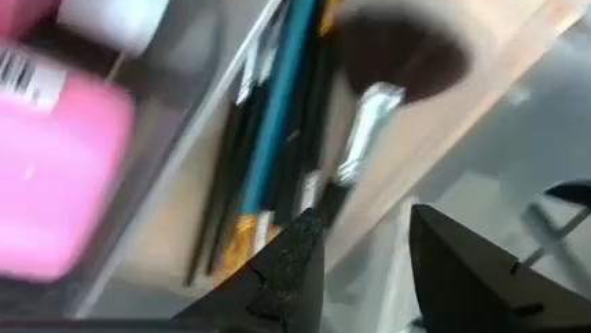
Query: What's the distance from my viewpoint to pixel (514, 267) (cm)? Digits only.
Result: 7.0
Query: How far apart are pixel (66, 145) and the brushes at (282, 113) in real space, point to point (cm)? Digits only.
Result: 9.1
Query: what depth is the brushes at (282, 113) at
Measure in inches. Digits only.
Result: 6.8
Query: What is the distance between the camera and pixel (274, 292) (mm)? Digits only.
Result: 66
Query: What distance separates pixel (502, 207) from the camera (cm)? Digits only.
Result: 17.6
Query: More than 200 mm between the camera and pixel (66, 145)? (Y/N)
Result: N
